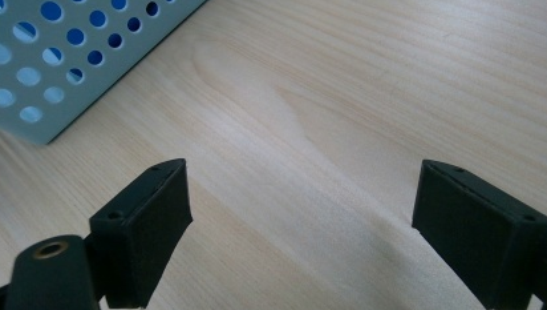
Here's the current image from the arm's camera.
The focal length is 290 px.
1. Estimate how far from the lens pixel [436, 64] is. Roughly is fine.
6in
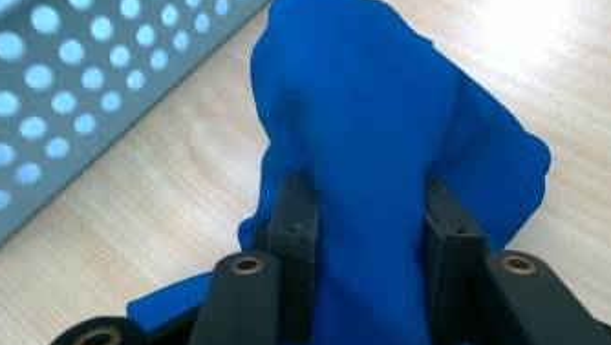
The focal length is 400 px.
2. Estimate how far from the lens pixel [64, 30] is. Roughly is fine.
6in
